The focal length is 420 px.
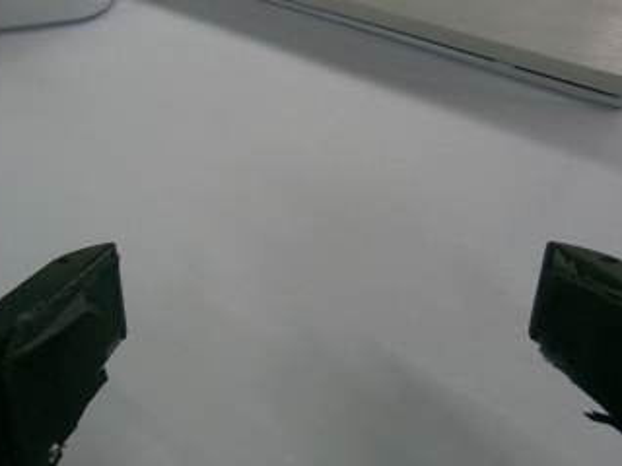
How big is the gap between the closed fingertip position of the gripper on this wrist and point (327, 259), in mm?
49

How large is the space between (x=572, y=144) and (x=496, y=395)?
0.417ft

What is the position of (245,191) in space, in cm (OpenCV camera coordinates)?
(-2.9, -1.8, 18.4)

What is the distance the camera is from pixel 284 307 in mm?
149

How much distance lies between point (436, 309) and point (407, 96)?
0.123 meters

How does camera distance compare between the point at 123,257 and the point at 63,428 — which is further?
the point at 123,257

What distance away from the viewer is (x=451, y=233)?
0.548ft

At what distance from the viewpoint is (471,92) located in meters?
0.223

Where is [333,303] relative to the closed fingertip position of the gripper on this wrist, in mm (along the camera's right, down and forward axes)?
(5, 19, 37)

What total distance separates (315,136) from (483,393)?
0.131 meters

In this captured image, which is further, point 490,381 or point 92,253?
point 490,381

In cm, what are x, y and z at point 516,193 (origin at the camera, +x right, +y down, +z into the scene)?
(8.5, -1.7, 17.9)

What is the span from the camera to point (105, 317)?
0.077 metres

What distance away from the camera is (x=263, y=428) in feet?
0.410

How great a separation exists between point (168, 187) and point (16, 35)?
7.93 inches

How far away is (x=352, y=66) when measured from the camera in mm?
241

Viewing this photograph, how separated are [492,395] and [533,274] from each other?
0.162ft

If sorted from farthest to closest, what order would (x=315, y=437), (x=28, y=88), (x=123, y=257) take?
(x=28, y=88), (x=123, y=257), (x=315, y=437)

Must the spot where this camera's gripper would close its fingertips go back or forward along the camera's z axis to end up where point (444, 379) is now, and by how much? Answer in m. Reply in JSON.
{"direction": "forward", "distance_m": 0.020}

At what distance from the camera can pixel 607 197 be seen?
0.581 ft

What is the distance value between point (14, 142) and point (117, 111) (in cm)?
5.4

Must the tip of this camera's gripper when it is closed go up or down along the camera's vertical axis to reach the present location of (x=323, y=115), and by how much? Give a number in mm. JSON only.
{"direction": "up", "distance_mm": 66}

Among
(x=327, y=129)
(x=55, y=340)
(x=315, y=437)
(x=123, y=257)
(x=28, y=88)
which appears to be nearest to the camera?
(x=55, y=340)

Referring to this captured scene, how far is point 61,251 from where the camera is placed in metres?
0.166

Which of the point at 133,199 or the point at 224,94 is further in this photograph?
the point at 224,94

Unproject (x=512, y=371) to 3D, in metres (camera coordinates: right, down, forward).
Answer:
(0.062, 0.043, 0.134)

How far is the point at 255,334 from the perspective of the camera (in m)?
0.143
